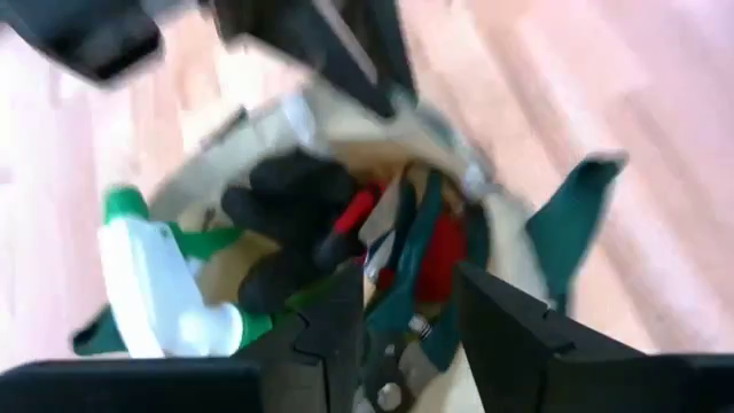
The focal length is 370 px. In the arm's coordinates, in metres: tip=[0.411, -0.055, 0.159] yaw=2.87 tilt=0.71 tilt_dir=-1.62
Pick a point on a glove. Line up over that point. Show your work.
Glove: at (287, 224)
Spot straight below the gripper: (421, 302)
Error right in the image ≈ -0.058 m
Error up in the image ≈ 0.032 m
Image right, in the arm's axes = (cos(yaw), sin(yaw)) = (cos(2.87), sin(2.87)) = (-0.963, 0.268)
Image up, in the arm's axes = (-sin(yaw), cos(yaw)) = (-0.268, -0.963)
Move = error right · image right + error up · image up = -0.058 · (-0.963, 0.268) + 0.032 · (-0.268, -0.963) = (0.047, -0.046) m
New position = tip + move = (0.411, -0.055) + (0.047, -0.046) = (0.458, -0.101) m
Length of the move = √(0.047² + (-0.046)²) = 0.066 m
Lined up before the move (within 0.02 m)? 0.066 ≥ 0.02, so no
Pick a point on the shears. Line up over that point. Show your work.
Shears: at (395, 343)
Spot straight below the gripper: (421, 302)
Error right in the image ≈ -0.014 m
Error up in the image ≈ -0.021 m
Image right, in the arm's axes = (cos(yaw), sin(yaw)) = (cos(2.87), sin(2.87)) = (-0.963, 0.268)
Image up, in the arm's axes = (-sin(yaw), cos(yaw)) = (-0.268, -0.963)
Move = error right · image right + error up · image up = -0.014 · (-0.963, 0.268) + (-0.021) · (-0.268, -0.963) = (0.019, 0.016) m
New position = tip + move = (0.411, -0.055) + (0.019, 0.016) = (0.430, -0.039) m
Length of the move = √(0.019² + 0.016²) = 0.025 m
Lined up before the move (within 0.02 m)? 0.025 ≥ 0.02, so no
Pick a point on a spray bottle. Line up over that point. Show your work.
Spray bottle: at (155, 286)
Spot straight below the gripper: (421, 302)
Error right in the image ≈ -0.087 m
Error up in the image ≈ -0.001 m
Image right, in the arm's axes = (cos(yaw), sin(yaw)) = (cos(2.87), sin(2.87)) = (-0.963, 0.268)
Image up, in the arm's axes = (-sin(yaw), cos(yaw)) = (-0.268, -0.963)
Move = error right · image right + error up · image up = -0.087 · (-0.963, 0.268) + (-0.001) · (-0.268, -0.963) = (0.084, -0.022) m
New position = tip + move = (0.411, -0.055) + (0.084, -0.022) = (0.495, -0.077) m
Length of the move = √(0.084² + (-0.022)²) = 0.087 m
Lined up before the move (within 0.02 m)? 0.087 ≥ 0.02, so no
